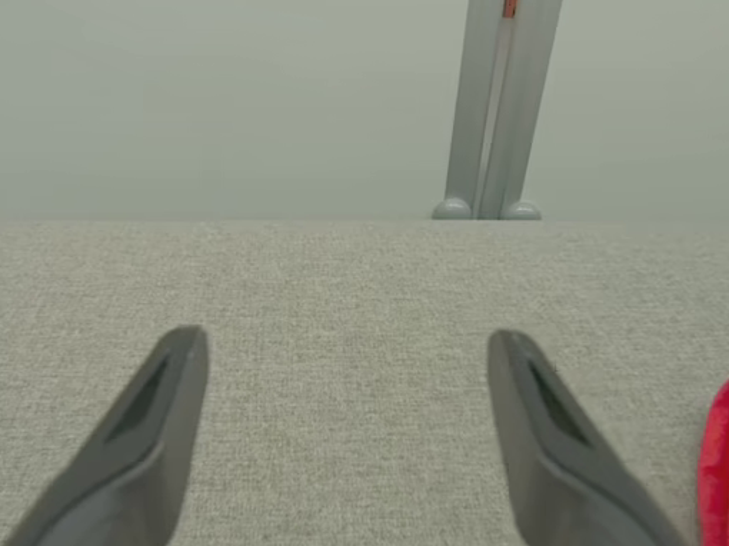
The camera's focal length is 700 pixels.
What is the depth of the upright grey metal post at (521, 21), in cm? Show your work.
Real size ≈ 7.8 cm
Opposite edges: (468, 14), (557, 27)
Size in the image = √((557 − 468)² + (27 − 14)²) = 90 px
Distance from the camera = focal length × real size ÷ size in the image = 700 × 7.8 ÷ 90 = 60.7 cm
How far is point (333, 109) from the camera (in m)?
0.643
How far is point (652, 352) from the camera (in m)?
0.279
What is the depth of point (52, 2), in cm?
57.9
